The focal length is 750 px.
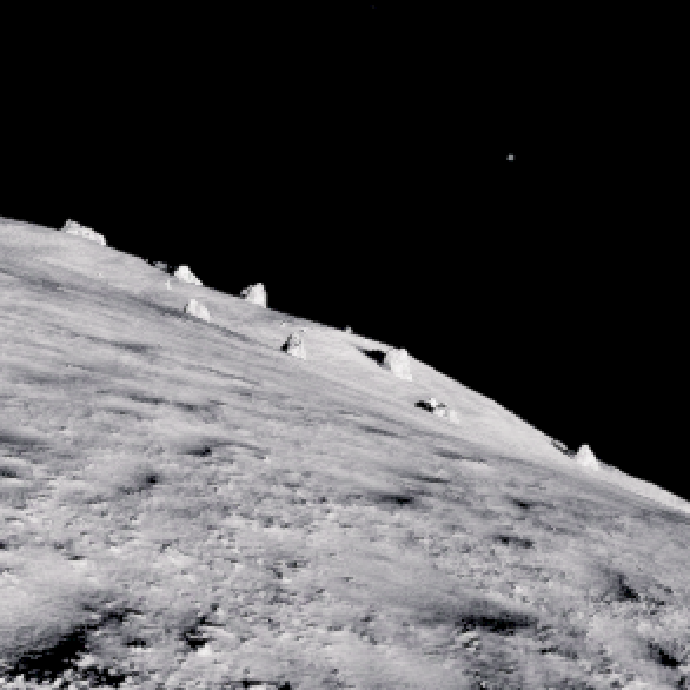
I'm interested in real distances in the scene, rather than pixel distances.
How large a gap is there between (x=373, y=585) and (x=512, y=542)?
2.84 meters

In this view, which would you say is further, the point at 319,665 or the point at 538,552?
the point at 538,552

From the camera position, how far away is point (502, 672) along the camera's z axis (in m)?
5.44

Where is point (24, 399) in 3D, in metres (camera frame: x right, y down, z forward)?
(-3.30, 0.57, 7.38)

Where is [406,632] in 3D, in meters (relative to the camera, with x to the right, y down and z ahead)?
(0.32, 1.84, 5.49)

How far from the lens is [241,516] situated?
6.42 m

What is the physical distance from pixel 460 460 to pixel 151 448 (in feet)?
21.4

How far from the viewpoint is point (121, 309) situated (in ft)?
57.3

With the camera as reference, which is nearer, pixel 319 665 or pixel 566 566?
pixel 319 665

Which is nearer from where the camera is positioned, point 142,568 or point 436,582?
point 142,568

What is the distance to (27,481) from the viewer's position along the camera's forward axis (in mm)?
5426

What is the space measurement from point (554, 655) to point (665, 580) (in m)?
3.63

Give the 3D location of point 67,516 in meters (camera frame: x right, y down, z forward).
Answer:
(-1.94, 1.18, 5.13)

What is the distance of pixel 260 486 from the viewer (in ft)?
24.3

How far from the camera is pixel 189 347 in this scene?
48.3ft

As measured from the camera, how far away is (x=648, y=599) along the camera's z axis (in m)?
8.12

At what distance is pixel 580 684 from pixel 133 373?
6834 millimetres

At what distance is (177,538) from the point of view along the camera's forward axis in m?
5.52

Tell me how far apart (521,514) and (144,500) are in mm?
5618

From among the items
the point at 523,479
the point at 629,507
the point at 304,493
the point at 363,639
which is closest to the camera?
the point at 363,639

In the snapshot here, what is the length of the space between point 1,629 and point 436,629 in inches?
121

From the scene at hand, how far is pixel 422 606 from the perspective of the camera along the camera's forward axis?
6.03m

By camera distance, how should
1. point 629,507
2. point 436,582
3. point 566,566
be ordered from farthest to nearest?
point 629,507
point 566,566
point 436,582
